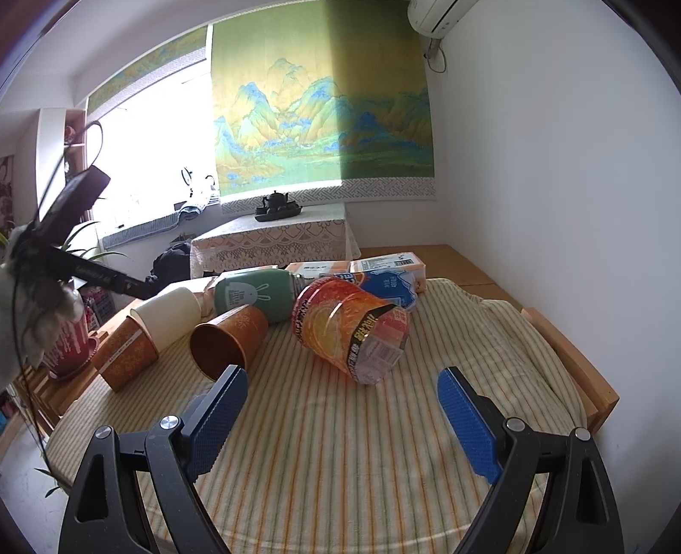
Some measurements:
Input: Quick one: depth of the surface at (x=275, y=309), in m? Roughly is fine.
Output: 0.34m from the camera.
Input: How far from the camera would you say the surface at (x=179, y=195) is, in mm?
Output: 2314mm or so.
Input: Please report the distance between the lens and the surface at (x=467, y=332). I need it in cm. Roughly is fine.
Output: It's 30cm away.
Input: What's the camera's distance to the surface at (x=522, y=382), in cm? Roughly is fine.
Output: It's 20cm away.
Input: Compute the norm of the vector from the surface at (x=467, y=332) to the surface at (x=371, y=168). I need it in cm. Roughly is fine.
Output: roughly 154cm
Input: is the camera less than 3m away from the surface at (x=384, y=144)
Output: Yes.
